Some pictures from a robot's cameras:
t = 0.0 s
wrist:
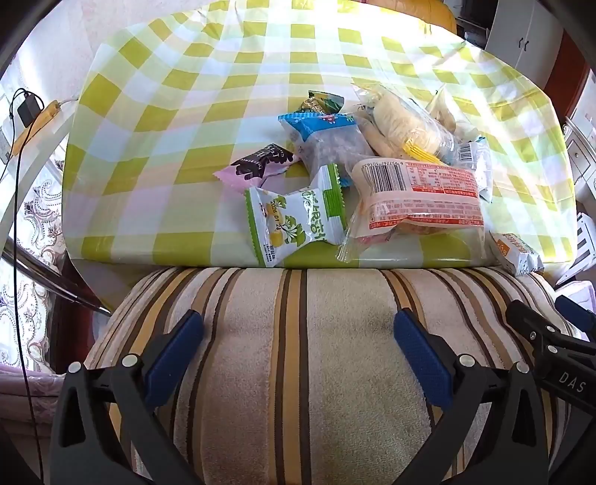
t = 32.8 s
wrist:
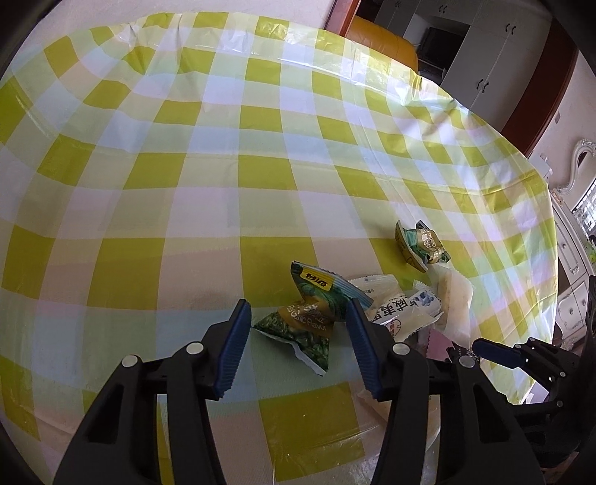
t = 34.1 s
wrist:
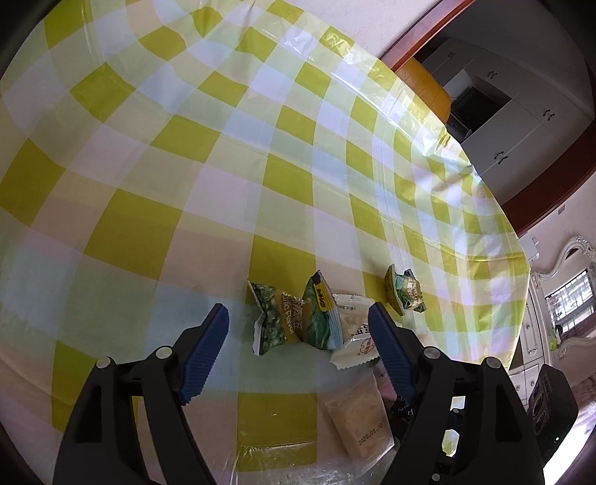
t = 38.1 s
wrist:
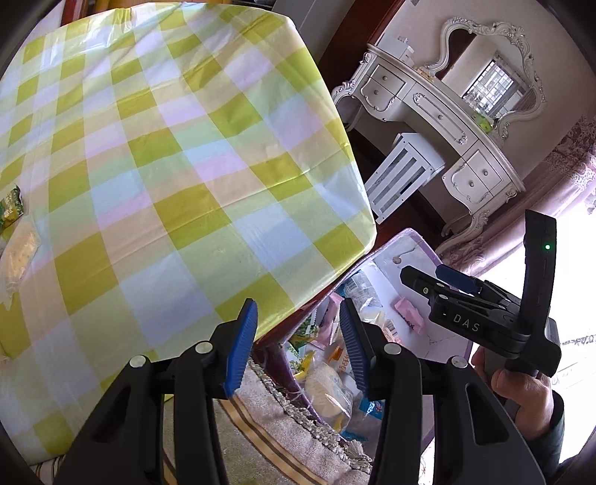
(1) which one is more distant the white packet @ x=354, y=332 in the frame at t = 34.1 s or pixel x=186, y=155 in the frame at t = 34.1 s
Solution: pixel x=186, y=155 in the frame at t = 34.1 s
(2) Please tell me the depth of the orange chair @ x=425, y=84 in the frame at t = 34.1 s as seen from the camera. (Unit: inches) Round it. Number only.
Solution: 37
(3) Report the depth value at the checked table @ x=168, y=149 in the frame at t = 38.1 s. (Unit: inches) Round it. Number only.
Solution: 8
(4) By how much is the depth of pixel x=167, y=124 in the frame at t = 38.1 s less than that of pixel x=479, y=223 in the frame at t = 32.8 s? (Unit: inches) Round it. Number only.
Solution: 3
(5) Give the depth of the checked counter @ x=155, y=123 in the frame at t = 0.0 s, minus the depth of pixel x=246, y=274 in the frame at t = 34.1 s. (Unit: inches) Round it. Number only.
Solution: 4
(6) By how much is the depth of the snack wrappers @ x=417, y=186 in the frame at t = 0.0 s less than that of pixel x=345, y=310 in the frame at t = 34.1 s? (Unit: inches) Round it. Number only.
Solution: 1
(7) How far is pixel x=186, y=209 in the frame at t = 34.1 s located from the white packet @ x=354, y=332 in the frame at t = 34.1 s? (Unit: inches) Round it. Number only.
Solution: 6
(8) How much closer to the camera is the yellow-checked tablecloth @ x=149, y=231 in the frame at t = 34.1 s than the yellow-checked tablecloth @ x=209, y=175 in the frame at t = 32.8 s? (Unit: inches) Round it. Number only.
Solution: 3
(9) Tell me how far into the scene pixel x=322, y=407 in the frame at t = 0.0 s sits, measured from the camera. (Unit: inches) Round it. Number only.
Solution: 3
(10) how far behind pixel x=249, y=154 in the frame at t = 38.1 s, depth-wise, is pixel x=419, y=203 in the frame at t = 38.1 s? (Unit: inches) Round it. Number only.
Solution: 53
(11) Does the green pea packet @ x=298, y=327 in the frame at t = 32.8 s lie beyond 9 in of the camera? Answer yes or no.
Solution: no
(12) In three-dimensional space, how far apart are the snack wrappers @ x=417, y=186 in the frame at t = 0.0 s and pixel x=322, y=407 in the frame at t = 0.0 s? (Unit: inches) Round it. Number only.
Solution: 5
